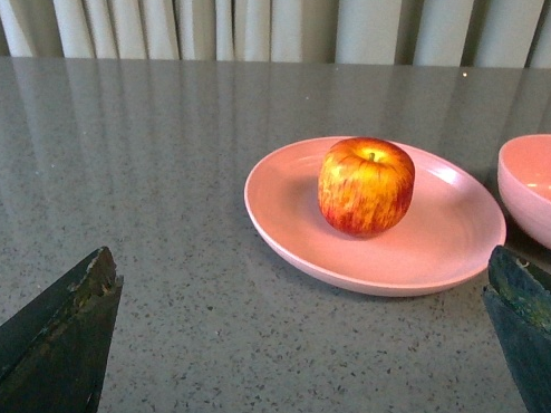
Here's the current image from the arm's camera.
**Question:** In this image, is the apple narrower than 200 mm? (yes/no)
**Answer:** Yes.

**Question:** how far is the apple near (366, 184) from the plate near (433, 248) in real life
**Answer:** ~79 mm.

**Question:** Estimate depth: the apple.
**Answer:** ~300 mm.

